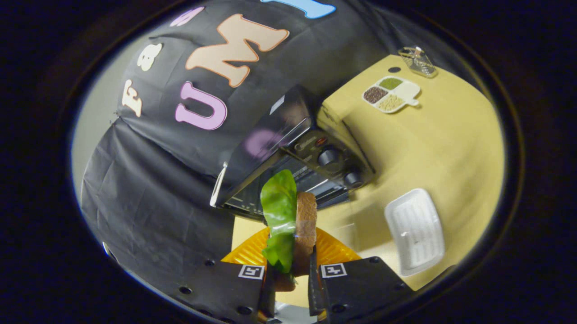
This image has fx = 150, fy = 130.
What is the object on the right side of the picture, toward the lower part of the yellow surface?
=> A white plastic tray or basket
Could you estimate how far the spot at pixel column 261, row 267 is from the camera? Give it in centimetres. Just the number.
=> 6.4
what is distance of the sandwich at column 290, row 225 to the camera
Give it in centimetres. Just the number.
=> 11.0
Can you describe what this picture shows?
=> A fisheye view shows a gripper holding a green leaf and a brown piece in front of a black appliance, with a yellow surface on the right and black fabric with colorful letters behind.
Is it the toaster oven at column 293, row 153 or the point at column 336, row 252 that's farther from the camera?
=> toaster oven
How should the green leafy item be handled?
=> Hold it with a light grip so it doesn't get crushed or torn.
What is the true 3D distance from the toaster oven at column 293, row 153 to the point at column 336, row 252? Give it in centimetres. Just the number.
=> 14.3
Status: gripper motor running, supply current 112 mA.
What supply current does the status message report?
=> The reported supply current is 112 mA.
